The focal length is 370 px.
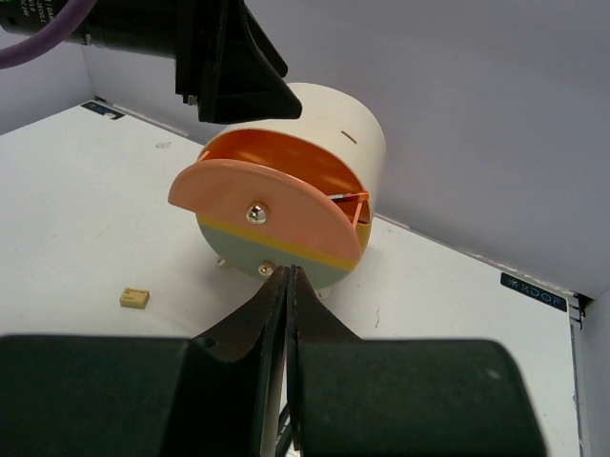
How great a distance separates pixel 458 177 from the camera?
642mm

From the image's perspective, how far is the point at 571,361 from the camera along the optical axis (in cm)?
54.1

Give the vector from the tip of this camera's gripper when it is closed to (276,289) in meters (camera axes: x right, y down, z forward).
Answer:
(-0.003, 0.001, -0.032)

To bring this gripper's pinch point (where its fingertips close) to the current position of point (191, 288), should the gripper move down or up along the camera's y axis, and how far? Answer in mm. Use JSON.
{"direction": "down", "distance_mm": 61}

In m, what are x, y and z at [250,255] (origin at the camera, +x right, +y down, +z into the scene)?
(-0.076, 0.029, 0.516)

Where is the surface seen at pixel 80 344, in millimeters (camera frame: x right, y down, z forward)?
(-20, 10, 34)

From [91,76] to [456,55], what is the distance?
0.853m

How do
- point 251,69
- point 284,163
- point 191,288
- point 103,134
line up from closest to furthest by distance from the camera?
point 251,69, point 284,163, point 191,288, point 103,134

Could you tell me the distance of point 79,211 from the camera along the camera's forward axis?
622mm

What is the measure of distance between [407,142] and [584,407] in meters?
0.466

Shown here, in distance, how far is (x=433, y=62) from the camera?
55.7 centimetres

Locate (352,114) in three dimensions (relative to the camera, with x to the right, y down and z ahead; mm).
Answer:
(60, -152, 474)

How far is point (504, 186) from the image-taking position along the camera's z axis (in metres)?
0.613

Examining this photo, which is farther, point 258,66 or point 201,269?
point 201,269

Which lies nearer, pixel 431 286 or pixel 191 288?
pixel 191 288

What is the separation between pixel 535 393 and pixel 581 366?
0.381 ft

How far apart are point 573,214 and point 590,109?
169 millimetres

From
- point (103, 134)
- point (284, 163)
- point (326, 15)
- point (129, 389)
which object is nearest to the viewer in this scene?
point (129, 389)

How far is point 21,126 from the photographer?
82.3 centimetres

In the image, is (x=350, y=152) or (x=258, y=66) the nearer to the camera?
(x=258, y=66)

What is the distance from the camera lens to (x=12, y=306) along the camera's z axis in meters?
0.482

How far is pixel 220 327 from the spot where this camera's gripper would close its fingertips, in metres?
0.064

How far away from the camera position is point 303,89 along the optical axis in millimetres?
491

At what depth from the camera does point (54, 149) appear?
0.738m

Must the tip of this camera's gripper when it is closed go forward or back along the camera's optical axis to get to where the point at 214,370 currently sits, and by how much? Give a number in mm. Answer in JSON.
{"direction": "back", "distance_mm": 107}

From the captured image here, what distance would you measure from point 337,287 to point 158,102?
0.621 meters

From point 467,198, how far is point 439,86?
0.201 m
